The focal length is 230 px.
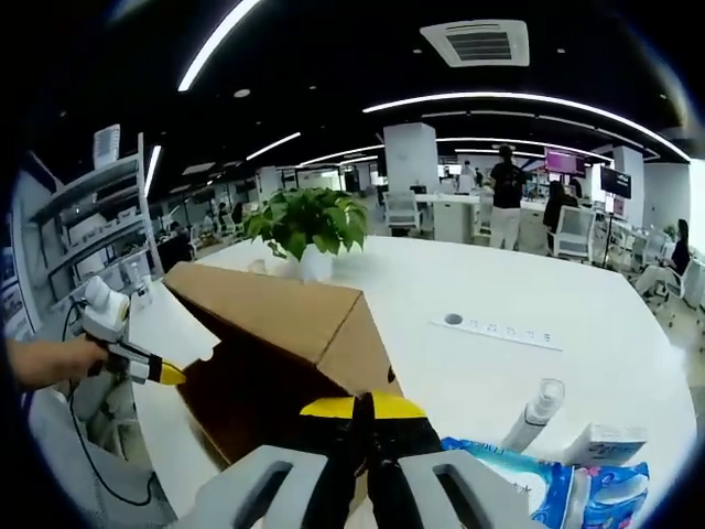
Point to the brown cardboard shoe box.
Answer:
(274, 352)

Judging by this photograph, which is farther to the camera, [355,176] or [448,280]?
[355,176]

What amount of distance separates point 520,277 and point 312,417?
2.417 feet

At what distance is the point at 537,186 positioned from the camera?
3.957m

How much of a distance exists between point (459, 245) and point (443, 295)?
1.600 feet

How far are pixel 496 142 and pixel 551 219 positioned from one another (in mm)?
4611

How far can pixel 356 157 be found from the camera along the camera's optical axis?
5.222 m

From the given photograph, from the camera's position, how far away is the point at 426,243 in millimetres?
1016

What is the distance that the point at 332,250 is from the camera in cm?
65.6

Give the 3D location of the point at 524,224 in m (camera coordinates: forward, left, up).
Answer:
(2.288, -1.980, 0.724)

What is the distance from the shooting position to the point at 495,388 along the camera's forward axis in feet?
0.941

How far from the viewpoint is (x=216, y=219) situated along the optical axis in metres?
4.919

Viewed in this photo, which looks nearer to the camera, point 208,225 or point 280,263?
point 280,263

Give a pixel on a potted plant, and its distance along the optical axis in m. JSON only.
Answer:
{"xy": [307, 226], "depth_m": 0.608}

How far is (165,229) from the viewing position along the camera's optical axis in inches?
155.89

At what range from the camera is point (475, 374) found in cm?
32.3

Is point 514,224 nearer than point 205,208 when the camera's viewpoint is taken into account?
Yes

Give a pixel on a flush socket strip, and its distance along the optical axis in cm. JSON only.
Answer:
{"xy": [497, 328], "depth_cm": 41.4}

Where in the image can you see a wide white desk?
(574, 298)

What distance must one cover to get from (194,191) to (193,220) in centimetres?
82.1

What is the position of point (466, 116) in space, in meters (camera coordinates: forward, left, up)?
(3.916, -2.360, 3.814)

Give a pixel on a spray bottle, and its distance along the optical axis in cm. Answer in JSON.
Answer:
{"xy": [535, 413], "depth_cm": 14.9}
